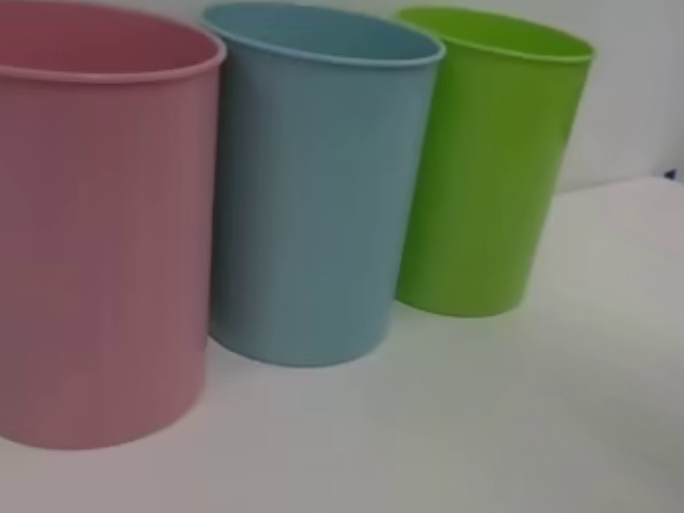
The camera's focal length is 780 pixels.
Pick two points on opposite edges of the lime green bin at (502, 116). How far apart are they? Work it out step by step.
Actual span ≈ 26.2 cm
Edge pixels: (495, 313), (497, 15)
Span in pixels = √((497 - 495)² + (313 - 15)²) = 298 px
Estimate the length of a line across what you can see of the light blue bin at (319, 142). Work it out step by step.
Actual span ≈ 26.4 cm
Edge pixels: (324, 8), (324, 362)
Span in pixels = 362 - 8 = 354 px
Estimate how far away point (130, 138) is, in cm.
37.7
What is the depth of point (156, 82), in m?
0.369
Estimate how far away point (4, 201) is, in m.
0.374
